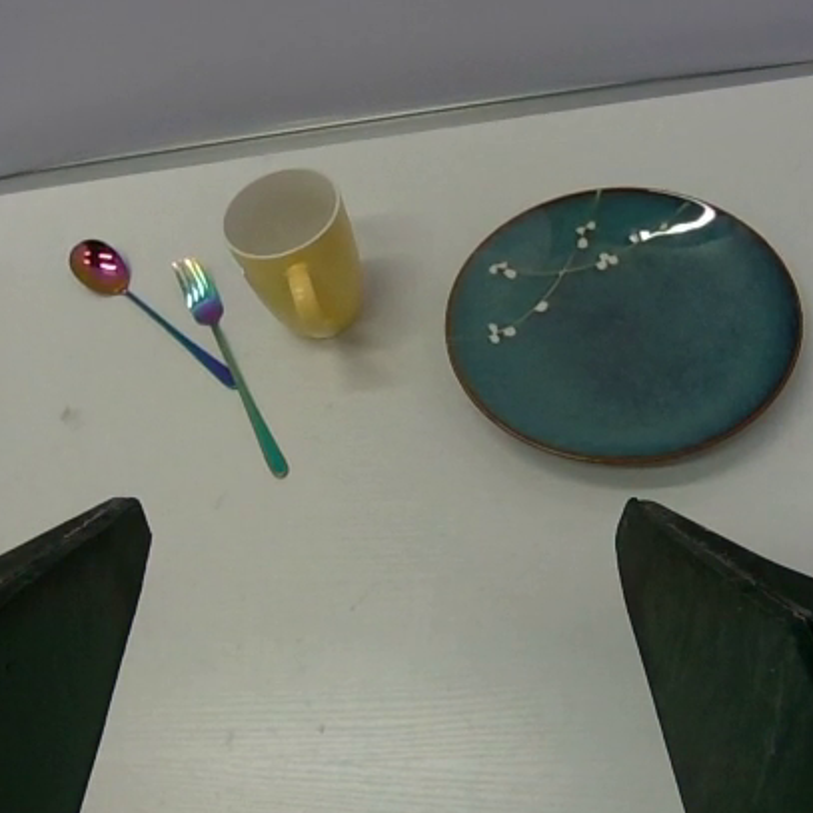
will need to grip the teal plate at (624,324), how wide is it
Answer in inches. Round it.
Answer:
8 in
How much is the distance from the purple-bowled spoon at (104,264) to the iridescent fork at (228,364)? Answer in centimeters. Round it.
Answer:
15 cm
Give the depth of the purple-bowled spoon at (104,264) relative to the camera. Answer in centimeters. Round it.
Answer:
63 cm
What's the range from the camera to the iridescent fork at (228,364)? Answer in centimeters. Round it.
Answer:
57 cm
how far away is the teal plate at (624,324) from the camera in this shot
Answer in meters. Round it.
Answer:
0.51 m
